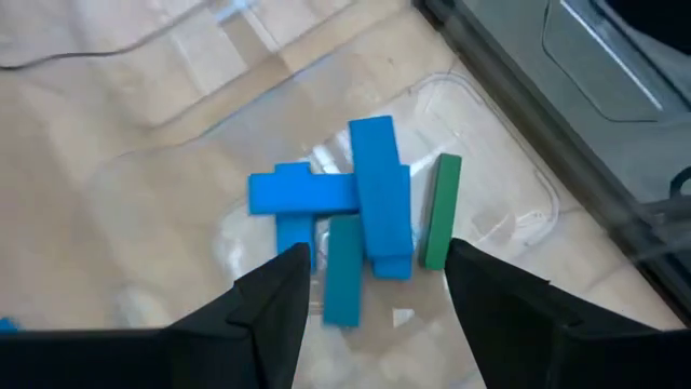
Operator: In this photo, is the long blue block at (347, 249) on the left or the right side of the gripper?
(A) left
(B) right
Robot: (A)
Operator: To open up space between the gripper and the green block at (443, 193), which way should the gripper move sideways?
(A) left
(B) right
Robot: (A)
